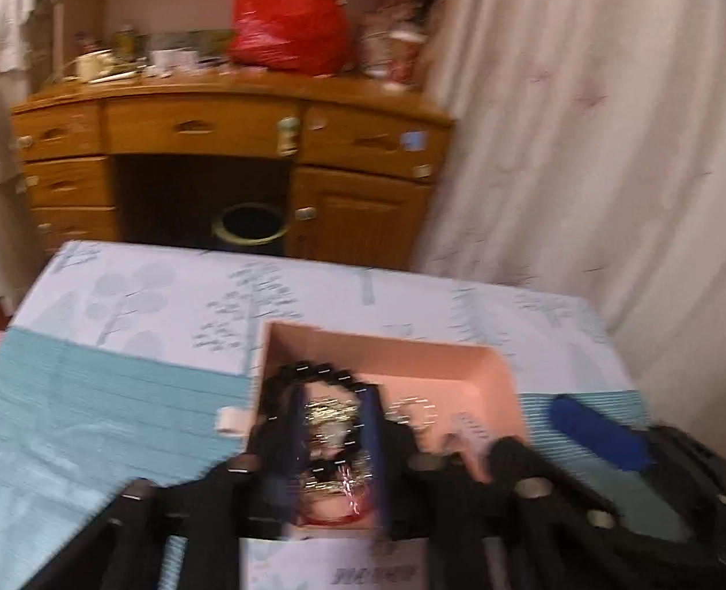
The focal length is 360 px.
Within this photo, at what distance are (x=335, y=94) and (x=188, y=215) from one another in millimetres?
754

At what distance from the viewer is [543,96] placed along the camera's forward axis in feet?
1.572

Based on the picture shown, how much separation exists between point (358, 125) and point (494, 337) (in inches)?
24.53

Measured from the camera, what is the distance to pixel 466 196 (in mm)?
745

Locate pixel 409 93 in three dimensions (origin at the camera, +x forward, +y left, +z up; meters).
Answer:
(0.893, -0.143, 0.575)

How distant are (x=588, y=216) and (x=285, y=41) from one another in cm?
82.2

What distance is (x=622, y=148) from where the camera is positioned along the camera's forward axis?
1.258 ft

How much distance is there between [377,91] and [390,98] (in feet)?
0.167

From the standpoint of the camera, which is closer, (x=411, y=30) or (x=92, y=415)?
(x=92, y=415)

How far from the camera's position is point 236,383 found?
0.814ft

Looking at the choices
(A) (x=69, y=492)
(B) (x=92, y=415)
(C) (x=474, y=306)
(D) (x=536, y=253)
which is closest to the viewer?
(A) (x=69, y=492)

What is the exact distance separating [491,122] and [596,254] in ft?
1.180

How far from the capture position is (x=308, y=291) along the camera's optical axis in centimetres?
33.3

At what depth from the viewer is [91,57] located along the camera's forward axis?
605 mm

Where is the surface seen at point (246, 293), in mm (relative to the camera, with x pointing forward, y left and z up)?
(312, 107, 2)

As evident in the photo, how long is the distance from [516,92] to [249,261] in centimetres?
58.4

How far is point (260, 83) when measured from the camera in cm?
69.3

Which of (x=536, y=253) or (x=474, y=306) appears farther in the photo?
(x=536, y=253)

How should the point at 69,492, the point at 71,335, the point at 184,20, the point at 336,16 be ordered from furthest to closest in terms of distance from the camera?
1. the point at 184,20
2. the point at 336,16
3. the point at 71,335
4. the point at 69,492

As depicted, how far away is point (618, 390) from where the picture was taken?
0.340 metres

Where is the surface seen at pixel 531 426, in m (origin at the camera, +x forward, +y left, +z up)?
(0.282, -0.156, -0.119)

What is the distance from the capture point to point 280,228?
1.114 m
